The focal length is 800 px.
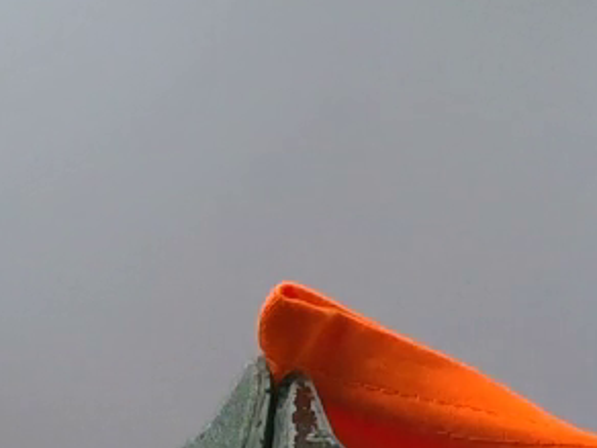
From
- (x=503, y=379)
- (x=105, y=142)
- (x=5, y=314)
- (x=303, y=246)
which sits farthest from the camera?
(x=503, y=379)

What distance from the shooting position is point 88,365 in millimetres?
740

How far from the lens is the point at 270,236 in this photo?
814mm

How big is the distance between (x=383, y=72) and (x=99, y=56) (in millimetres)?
298

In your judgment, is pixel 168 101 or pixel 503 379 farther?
pixel 503 379

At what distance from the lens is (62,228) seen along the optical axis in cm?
75.0

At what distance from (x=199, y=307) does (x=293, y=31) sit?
0.997 feet

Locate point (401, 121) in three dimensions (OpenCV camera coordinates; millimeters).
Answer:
(112, -110, 879)

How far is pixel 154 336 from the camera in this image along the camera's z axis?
30.03 inches

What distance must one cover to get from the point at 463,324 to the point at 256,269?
0.24m

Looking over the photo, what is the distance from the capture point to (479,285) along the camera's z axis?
0.88 m

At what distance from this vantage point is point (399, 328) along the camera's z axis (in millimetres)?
846

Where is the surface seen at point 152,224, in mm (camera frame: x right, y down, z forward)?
(-140, 1, 777)

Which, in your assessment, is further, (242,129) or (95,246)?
(242,129)

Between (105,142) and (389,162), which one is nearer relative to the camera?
(105,142)

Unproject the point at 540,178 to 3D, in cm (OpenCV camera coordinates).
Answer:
(28.0, -5.1, 92.8)

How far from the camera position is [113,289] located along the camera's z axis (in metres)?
0.76

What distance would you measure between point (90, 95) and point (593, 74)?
0.59 m

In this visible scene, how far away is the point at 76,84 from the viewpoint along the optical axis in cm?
77.2

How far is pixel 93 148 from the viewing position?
0.77 metres

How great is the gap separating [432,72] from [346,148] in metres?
0.14

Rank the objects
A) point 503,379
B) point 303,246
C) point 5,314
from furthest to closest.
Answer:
point 503,379, point 303,246, point 5,314

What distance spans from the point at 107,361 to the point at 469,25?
542mm
